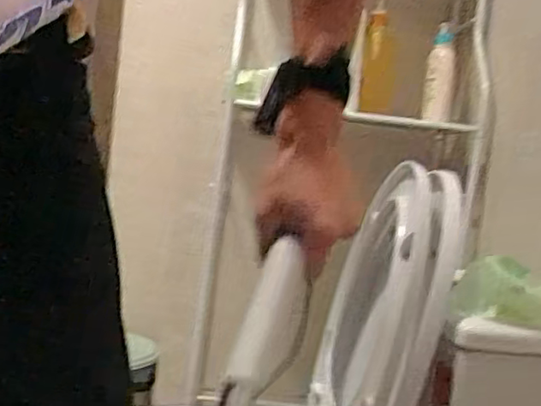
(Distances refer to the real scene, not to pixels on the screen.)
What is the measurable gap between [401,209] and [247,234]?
59.1 cm

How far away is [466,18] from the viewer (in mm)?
1342

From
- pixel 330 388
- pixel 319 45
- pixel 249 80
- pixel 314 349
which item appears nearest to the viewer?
pixel 319 45

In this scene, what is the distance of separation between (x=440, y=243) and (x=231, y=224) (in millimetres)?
681

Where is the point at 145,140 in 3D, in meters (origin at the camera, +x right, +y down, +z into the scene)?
(-0.276, -0.137, 1.376)

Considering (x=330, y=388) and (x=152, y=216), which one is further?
(x=152, y=216)

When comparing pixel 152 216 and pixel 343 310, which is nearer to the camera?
pixel 343 310

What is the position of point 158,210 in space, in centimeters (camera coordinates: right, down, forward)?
(-23.7, 1.5, 132.8)

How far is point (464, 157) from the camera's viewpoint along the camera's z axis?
4.483 ft

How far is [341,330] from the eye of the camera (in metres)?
1.080

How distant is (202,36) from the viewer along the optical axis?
4.493 feet

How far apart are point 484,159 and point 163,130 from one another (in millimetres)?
670

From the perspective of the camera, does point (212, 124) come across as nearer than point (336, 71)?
No

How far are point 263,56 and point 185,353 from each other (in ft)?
2.074

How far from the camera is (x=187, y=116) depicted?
4.490 feet

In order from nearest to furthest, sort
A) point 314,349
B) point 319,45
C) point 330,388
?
point 319,45 → point 330,388 → point 314,349

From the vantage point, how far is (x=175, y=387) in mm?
1166

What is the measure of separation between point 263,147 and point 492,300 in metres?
0.790

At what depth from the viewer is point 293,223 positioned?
0.525 m

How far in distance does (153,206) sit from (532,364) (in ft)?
2.590

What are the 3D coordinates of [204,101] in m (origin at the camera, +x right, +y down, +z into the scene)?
(-0.145, -0.221, 1.364)

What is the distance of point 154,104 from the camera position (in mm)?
1386

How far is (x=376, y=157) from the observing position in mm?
1545
